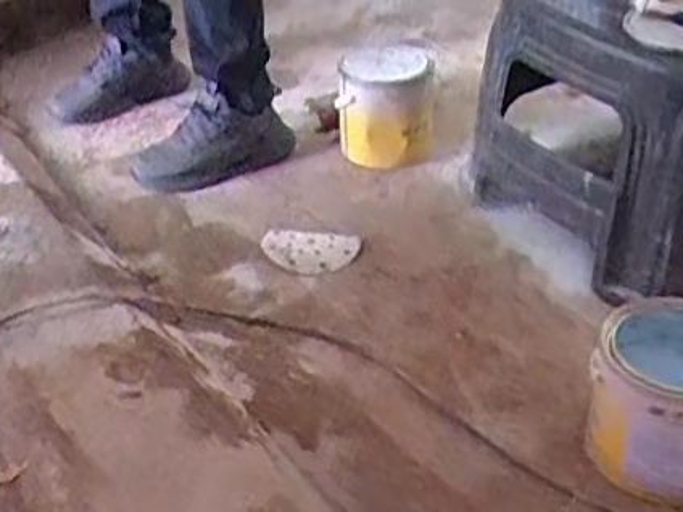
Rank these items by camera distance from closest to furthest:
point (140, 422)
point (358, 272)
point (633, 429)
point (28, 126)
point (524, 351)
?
point (633, 429) < point (140, 422) < point (524, 351) < point (358, 272) < point (28, 126)

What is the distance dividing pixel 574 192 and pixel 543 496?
1.424 ft

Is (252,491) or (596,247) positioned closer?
(252,491)

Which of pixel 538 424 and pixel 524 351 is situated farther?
pixel 524 351

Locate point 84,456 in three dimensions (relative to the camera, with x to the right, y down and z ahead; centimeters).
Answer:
(-28.3, 22.1, 105.8)

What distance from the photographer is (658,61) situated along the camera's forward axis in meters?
1.147

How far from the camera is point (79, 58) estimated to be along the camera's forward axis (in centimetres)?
185.5

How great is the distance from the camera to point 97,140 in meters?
1.774

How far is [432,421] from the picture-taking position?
44.60 inches

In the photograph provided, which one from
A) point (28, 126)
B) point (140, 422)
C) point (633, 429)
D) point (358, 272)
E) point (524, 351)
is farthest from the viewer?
point (28, 126)

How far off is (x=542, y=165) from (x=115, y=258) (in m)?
0.638

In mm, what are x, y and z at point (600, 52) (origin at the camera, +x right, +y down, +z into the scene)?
(335, -264, 1230)

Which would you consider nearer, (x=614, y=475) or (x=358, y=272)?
(x=614, y=475)

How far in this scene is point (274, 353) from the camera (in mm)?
1229

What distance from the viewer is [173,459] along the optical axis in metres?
1.050

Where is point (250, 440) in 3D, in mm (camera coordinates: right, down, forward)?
(-104, 210, 1092)

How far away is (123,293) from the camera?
4.320 ft

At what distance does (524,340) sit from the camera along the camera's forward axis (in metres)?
1.243

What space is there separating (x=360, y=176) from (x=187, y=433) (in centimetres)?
66.7

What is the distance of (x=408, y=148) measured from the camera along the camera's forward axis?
67.07 inches

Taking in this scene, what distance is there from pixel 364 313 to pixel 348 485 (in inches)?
11.91

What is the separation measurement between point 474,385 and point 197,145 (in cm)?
68.6

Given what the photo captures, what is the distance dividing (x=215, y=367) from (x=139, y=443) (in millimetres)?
170
